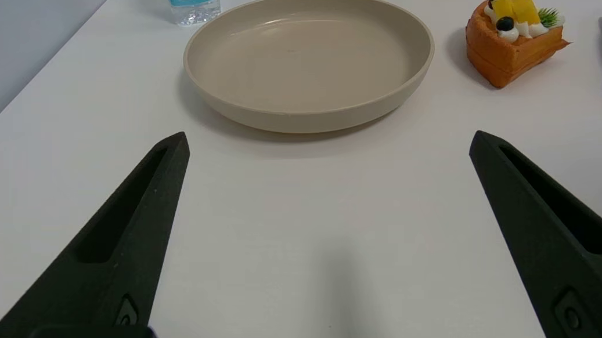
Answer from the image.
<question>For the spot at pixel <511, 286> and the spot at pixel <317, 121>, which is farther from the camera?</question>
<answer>The spot at pixel <317, 121></answer>
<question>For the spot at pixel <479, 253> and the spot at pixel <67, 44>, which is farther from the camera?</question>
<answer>The spot at pixel <67, 44></answer>
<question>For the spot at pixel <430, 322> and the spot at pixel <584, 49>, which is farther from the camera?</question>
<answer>The spot at pixel <584, 49></answer>
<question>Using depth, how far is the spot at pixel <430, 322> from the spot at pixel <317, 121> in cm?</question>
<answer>14.2 cm</answer>
